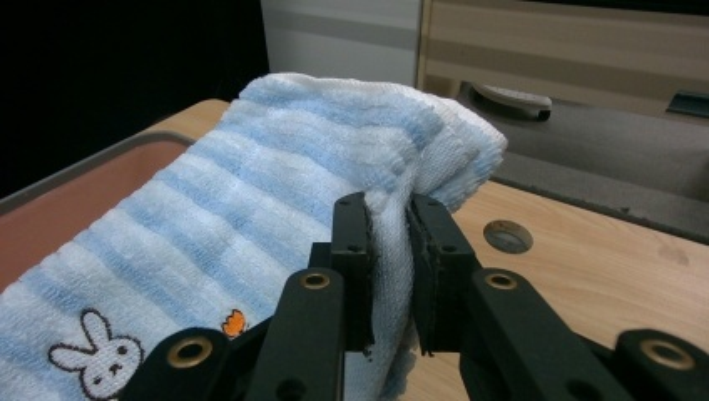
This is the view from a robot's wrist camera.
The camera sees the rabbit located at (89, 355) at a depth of 91 millimeters.
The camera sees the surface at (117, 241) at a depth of 106 millimeters.
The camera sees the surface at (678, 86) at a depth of 1031 millimeters.
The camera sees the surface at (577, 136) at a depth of 1611 millimeters.
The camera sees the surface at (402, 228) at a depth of 95 millimeters.
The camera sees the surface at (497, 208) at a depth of 410 millimeters.
